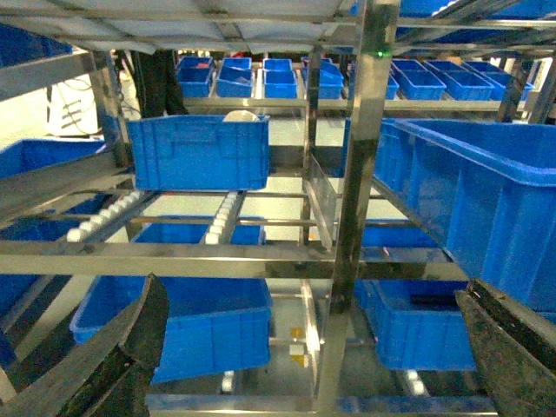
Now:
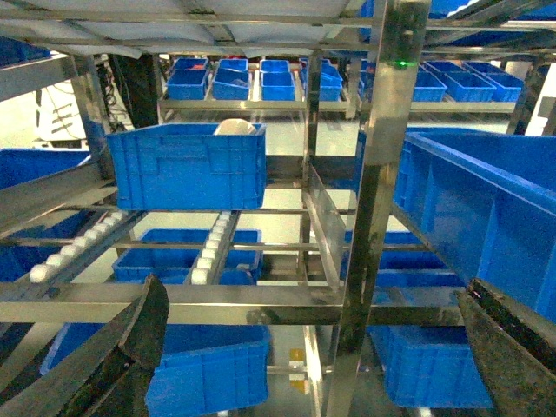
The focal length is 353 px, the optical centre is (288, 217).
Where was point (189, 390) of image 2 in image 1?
[200, 350]
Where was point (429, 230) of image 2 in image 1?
[415, 207]
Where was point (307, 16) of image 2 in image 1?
[307, 15]
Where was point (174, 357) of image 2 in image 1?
[187, 319]
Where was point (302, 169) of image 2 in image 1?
[303, 159]
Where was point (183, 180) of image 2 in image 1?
[195, 162]
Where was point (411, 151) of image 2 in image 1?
[399, 137]
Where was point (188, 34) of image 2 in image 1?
[201, 31]
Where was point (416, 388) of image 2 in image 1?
[404, 352]
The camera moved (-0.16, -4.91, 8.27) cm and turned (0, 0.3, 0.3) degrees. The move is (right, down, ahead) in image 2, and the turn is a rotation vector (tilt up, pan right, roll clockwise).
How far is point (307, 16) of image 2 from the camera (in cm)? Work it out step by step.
In image 1: (307, 15)
Lens distortion: small
Corrected for the turn = (307, 15) rotated by (0, -0.3, -0.3) degrees = (304, 15)
Parallax in x = 304 - 307 = -3 px, too small to triangulate
Depth ~ 52.7 cm
